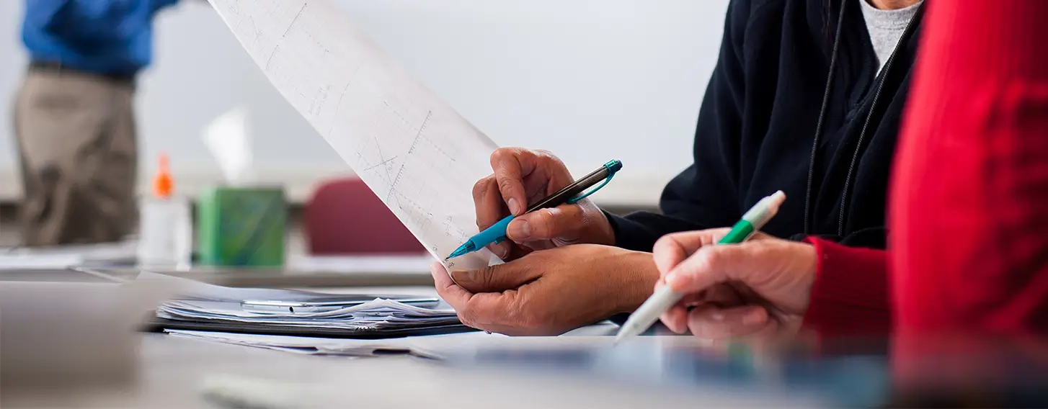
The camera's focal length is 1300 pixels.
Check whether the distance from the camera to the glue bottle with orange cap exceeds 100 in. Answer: no
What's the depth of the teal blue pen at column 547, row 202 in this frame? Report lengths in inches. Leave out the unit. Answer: 38.9
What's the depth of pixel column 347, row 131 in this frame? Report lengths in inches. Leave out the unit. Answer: 34.9
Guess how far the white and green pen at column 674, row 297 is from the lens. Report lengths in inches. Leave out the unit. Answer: 28.4
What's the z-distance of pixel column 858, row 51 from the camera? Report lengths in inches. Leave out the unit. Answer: 44.4
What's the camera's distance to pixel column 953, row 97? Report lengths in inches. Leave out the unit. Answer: 25.7
